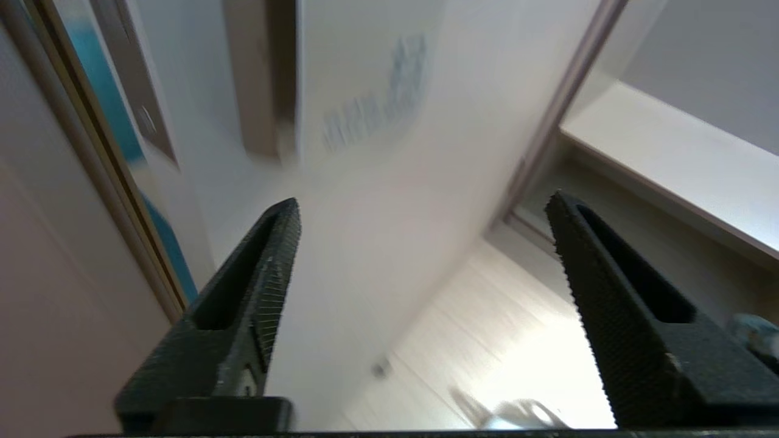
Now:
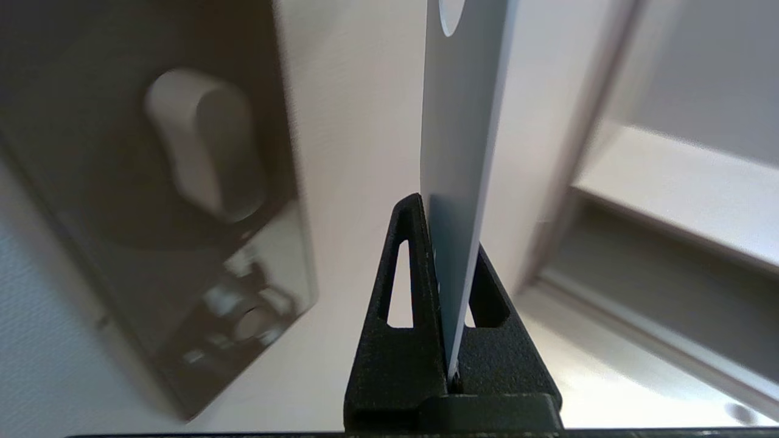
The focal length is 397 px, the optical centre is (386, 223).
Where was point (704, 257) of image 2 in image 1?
[662, 215]
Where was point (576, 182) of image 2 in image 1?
[560, 127]
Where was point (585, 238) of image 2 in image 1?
[560, 186]
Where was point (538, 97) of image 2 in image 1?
[541, 25]
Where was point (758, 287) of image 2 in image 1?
[701, 246]
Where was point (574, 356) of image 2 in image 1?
[533, 286]
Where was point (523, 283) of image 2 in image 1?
[497, 218]
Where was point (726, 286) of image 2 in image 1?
[675, 242]
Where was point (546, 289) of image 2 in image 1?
[518, 226]
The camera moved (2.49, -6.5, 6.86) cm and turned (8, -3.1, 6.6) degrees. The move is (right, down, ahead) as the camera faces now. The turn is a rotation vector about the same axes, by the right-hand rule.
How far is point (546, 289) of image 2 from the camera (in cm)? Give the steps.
In image 1: (518, 226)
Lens distortion: small
Corrected for the turn = (518, 226) rotated by (-8, 3.1, -6.6) degrees = (546, 265)
Disparity in y = 265 - 289 = -24 px
Pixels from centre = 265 - 223 = 42 px
Depth = (focal length * move down - pixels from centre * move ahead) / disparity = (397 * (-6.5) - 42 * 6.86) / (-24) = (-2580.5 - 288.12) / (-24) = -2868.62 / (-24) = 119.5 cm
